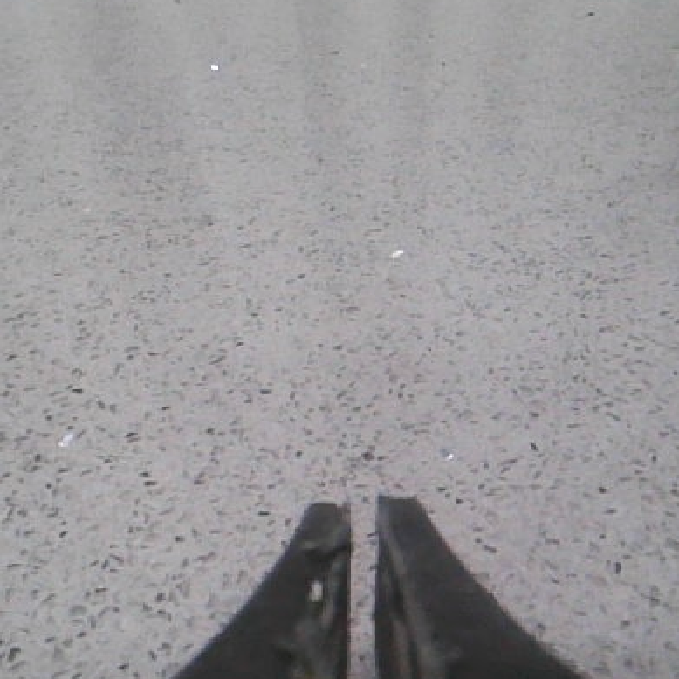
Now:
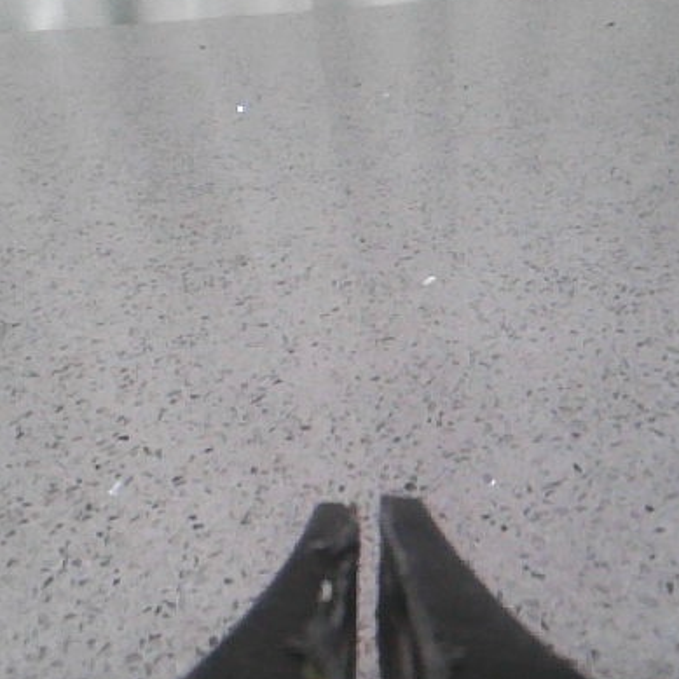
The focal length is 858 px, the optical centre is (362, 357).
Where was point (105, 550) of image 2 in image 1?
[53, 502]
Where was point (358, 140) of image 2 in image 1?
[333, 109]
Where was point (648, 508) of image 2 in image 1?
[601, 490]
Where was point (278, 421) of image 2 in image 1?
[237, 383]
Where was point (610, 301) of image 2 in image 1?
[574, 286]
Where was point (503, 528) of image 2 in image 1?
[457, 501]
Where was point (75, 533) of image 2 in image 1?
[23, 483]
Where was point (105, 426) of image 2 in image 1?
[59, 378]
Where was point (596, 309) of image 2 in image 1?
[560, 294]
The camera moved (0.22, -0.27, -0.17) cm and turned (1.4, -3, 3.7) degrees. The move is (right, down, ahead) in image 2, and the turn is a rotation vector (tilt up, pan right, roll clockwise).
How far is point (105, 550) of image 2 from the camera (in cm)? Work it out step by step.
Same point in image 1: (53, 502)
Lens distortion: small
Corrected for the turn = (53, 502) rotated by (-1.4, 3, -3.7) degrees = (112, 539)
Parallax in y = 539 - 550 = -11 px
Pixels from centre = 539 - 357 = 182 px
Depth = (focal length · move down - pixels from centre · move ahead) / parallax = (858 · (-0.27) - 182 · (-0.17)) / (-11) = (-231.66 - (-30.94)) / (-11) = -200.72 / (-11) = 18.2 cm
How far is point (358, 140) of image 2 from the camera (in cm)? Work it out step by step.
Same point in image 1: (333, 109)
Lens distortion: small
Corrected for the turn = (333, 109) rotated by (-1.4, 3, -3.7) degrees = (363, 133)
Parallax in y = 133 - 140 = -7 px, too small to triangulate
Estimated depth ≈ 39.1 cm
